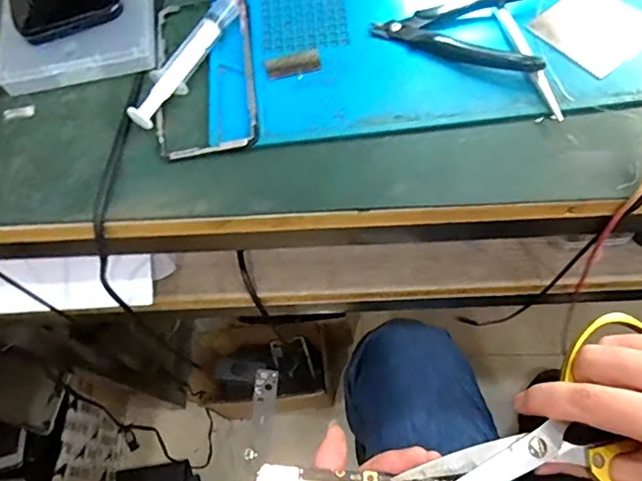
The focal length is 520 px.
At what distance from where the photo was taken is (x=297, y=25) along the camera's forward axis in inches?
15.46

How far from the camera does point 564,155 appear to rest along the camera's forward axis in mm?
326

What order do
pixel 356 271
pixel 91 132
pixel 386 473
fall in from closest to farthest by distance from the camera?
pixel 386 473 → pixel 91 132 → pixel 356 271

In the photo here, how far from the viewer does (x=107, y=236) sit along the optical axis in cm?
33.9

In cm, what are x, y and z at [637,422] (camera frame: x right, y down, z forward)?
(15.1, 8.7, 23.3)

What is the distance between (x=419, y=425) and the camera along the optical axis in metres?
0.473

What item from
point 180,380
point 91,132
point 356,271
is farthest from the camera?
point 180,380

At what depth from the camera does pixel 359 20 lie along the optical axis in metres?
0.387

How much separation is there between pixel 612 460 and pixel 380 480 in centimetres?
12.7

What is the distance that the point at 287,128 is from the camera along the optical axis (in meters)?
0.348

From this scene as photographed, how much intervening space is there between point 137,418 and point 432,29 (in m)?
0.929

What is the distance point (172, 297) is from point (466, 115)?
0.292m

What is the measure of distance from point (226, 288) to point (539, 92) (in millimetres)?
300

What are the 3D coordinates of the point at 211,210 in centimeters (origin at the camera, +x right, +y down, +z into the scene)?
(-6.8, -1.8, 32.9)

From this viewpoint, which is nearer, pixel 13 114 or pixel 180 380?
pixel 13 114

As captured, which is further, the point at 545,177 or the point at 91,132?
the point at 91,132

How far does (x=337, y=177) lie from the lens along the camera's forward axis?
1.097 feet

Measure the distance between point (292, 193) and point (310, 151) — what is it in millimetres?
33

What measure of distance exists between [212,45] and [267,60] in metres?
0.041

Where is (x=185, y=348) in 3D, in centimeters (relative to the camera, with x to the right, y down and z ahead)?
(-24.3, 19.6, 94.0)

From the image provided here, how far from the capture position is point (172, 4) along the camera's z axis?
41.3cm

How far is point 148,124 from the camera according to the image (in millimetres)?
354

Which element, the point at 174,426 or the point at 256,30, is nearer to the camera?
the point at 256,30
